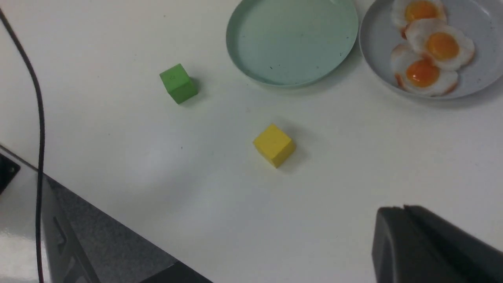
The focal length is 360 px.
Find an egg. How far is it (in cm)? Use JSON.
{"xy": [426, 81], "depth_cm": 45.0}
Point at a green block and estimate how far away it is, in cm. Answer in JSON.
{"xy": [178, 85], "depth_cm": 48.7}
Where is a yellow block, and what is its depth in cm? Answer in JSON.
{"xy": [275, 144], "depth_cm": 42.9}
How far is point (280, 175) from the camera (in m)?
0.450
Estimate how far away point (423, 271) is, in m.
0.083
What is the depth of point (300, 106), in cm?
48.0
